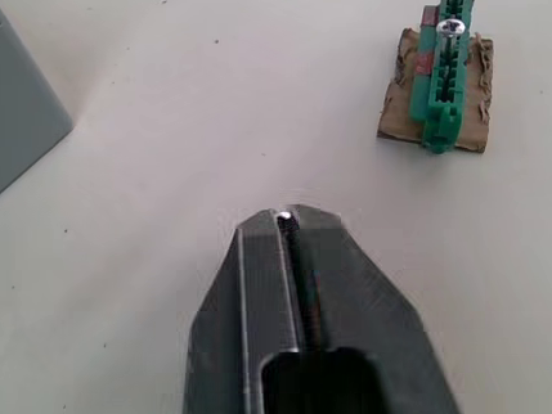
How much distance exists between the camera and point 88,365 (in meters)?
0.108

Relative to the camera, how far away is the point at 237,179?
0.131 meters

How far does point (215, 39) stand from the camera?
6.27 inches

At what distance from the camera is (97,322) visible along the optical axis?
0.113 meters

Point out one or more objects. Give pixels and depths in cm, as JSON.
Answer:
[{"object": "green holder", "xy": [441, 81], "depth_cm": 12.4}]

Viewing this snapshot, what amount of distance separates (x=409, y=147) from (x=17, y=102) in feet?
0.340

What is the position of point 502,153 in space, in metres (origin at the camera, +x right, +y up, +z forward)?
(0.056, 0.013, 0.128)

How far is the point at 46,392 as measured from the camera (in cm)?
10.5

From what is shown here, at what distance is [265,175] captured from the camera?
13.1cm

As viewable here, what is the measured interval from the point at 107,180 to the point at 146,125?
0.021 metres

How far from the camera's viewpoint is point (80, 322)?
0.372 ft

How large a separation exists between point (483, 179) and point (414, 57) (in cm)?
4.0

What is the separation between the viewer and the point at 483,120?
13.0cm

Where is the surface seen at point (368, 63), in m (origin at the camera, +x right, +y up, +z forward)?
(0.027, 0.042, 0.148)
